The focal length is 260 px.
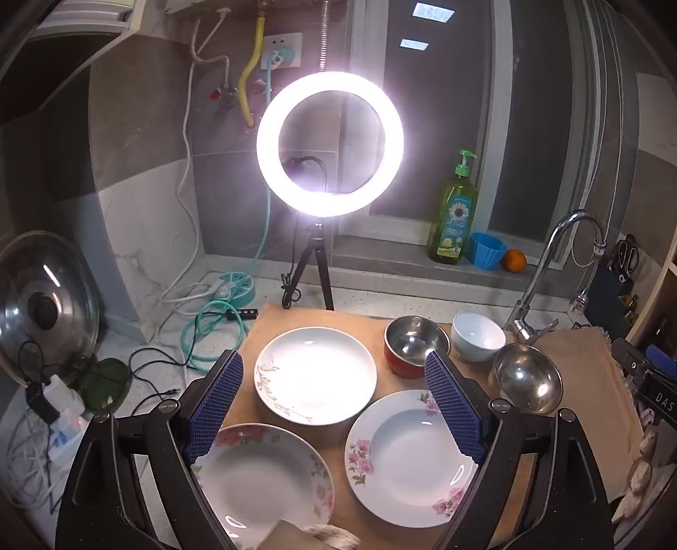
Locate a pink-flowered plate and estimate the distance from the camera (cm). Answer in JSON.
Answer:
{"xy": [409, 459], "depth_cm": 27.1}

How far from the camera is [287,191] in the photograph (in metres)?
0.40

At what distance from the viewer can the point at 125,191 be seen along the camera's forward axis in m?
0.33

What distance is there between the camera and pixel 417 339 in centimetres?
42.6

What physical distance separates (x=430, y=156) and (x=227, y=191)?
0.51 metres

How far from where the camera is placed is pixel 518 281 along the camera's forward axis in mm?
583

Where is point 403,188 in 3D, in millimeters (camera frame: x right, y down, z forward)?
(180, -243, 635)

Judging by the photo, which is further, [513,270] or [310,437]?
[513,270]

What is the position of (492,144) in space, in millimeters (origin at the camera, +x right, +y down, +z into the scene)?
(411, -356, 516)

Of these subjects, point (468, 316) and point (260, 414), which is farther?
point (468, 316)

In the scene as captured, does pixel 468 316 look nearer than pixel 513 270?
Yes

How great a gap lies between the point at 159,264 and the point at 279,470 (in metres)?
0.47

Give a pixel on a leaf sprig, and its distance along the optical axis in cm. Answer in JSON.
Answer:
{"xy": [360, 479], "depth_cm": 23.5}

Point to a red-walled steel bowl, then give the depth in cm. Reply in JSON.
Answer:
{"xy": [413, 345], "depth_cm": 42.3}

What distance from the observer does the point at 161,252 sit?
1.562 feet

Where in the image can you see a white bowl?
(478, 342)

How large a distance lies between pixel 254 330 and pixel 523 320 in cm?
55.7

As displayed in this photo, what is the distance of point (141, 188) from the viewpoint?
1.236ft

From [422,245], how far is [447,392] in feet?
2.13

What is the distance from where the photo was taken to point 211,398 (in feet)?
0.26

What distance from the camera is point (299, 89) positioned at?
1.008ft
